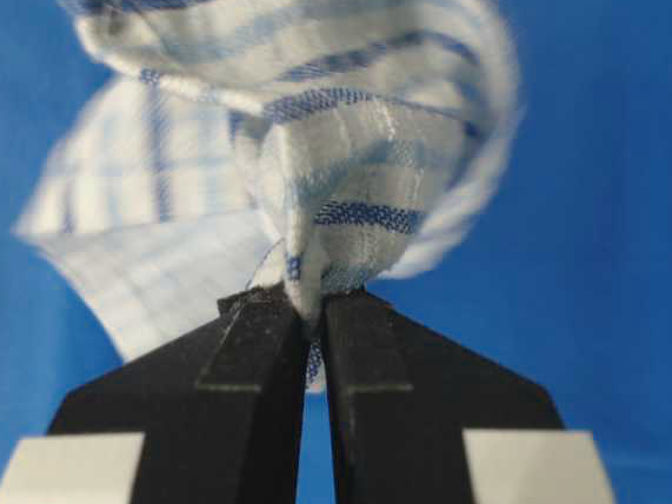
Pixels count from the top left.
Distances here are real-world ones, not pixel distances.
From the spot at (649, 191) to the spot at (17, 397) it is 0.285 m.
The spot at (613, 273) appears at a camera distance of 0.338 m.
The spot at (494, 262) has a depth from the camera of 0.334 m.
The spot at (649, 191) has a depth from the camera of 0.341 m.
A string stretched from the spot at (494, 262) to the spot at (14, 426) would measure 0.213 m.
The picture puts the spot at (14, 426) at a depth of 0.311 m.
